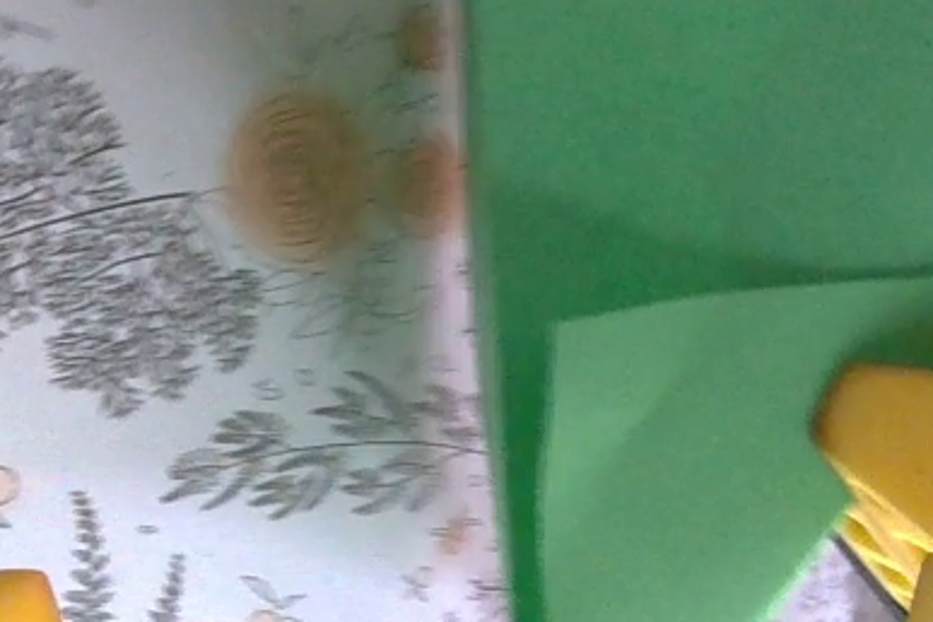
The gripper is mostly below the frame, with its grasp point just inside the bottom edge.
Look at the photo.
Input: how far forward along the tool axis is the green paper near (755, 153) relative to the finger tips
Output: 2.9 inches
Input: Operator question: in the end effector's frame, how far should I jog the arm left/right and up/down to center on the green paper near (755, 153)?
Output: 1.8 inches to the right, 0.9 inches up
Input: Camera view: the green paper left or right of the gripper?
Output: right
